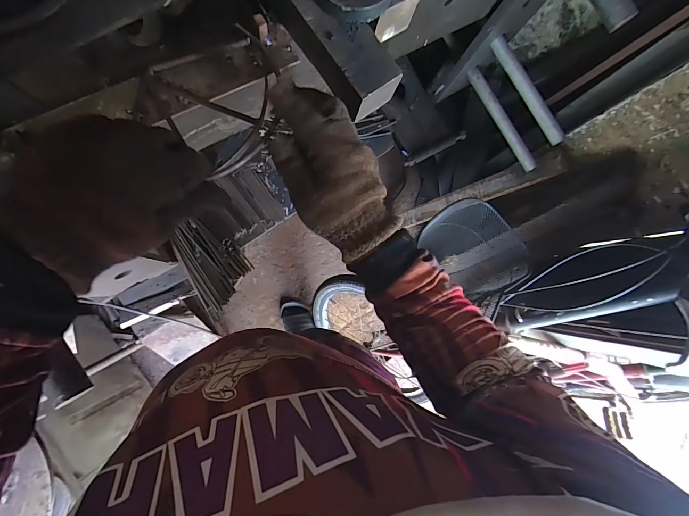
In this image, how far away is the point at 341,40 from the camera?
0.325 metres

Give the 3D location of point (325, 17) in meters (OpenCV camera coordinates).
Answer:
(-0.018, -0.220, 0.322)

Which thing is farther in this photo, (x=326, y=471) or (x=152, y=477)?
(x=152, y=477)

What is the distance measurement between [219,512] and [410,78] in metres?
1.040

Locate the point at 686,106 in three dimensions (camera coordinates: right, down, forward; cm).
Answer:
(59.4, -26.3, 61.1)

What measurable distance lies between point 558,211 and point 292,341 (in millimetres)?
778

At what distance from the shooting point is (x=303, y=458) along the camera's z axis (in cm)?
21.4

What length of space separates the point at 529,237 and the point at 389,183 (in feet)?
1.885

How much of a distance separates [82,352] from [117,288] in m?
0.594

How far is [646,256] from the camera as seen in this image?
521mm

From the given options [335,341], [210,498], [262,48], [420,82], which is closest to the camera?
[210,498]

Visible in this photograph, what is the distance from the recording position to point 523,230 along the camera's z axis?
948 mm

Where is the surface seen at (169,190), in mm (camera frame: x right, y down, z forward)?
(-121, -47, 242)

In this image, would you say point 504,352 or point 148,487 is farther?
point 504,352

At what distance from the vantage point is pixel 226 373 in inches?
11.88

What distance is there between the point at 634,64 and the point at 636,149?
163 millimetres

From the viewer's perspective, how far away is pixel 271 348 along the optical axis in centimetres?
34.0

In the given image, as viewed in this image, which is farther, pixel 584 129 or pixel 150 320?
pixel 150 320

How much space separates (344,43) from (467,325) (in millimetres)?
284

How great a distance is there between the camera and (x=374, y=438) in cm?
21.9

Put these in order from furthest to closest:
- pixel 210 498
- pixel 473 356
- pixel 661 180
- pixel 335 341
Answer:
pixel 661 180
pixel 335 341
pixel 473 356
pixel 210 498

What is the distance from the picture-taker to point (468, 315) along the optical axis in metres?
0.327

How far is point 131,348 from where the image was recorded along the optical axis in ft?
3.202
